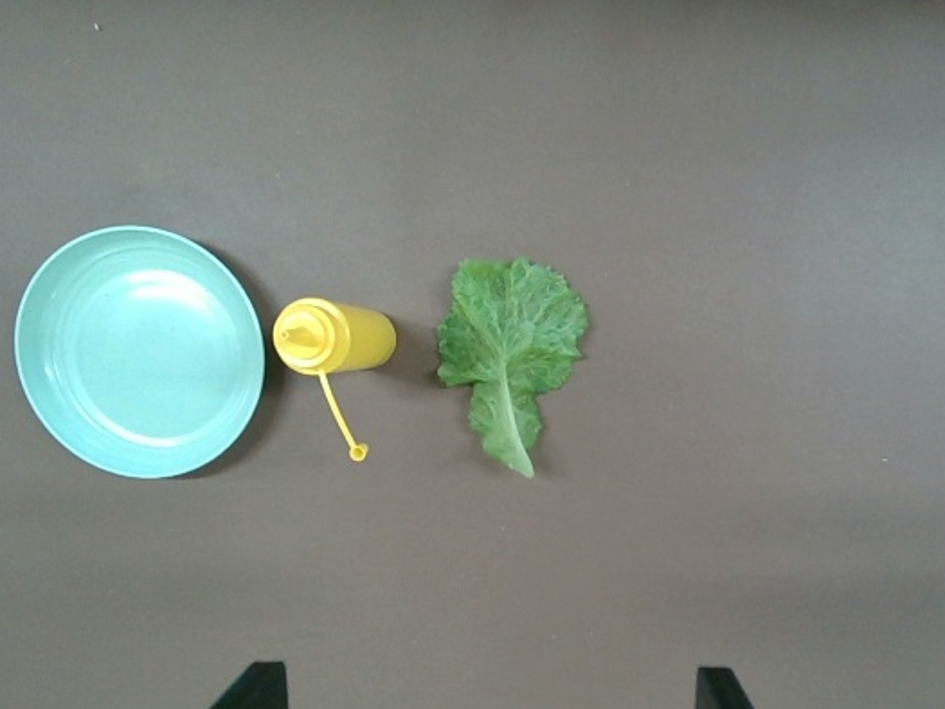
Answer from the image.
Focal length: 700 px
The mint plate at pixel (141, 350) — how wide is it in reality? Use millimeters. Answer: 195 mm
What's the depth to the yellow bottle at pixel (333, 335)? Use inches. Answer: 16.6 in
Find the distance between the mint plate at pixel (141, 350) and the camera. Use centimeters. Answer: 56.6 cm
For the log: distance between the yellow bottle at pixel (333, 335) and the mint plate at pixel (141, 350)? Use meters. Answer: 0.249 m
